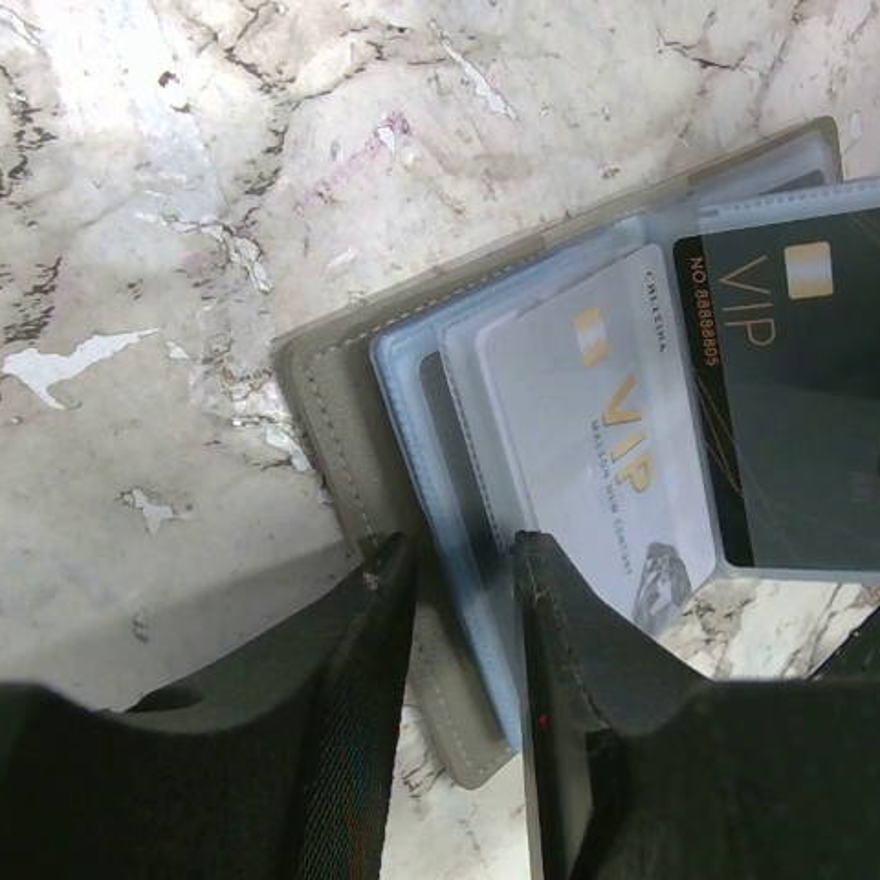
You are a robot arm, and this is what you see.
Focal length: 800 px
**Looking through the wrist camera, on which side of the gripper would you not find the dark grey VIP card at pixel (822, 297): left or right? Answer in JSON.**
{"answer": "left"}

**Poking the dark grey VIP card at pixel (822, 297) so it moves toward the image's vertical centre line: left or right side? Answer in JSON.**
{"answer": "right"}

